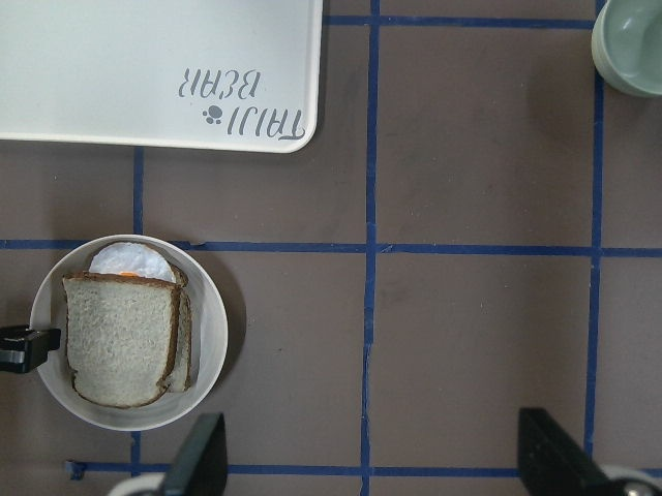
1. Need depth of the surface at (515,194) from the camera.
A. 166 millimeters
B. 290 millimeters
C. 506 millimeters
C
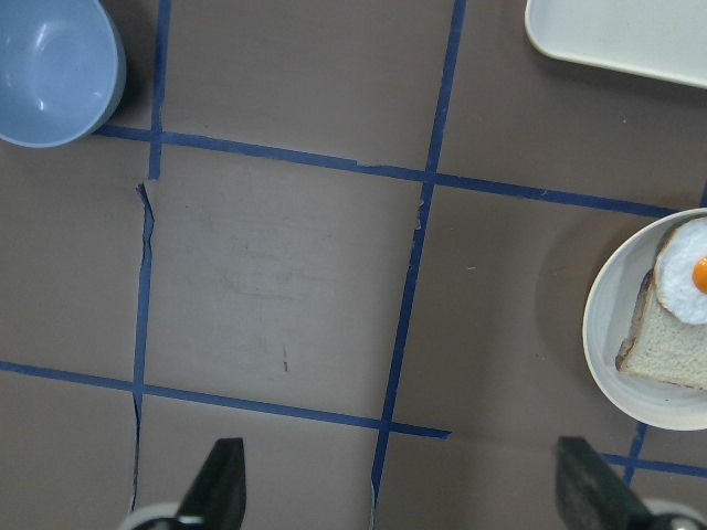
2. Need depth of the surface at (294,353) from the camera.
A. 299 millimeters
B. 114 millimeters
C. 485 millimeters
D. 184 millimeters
C
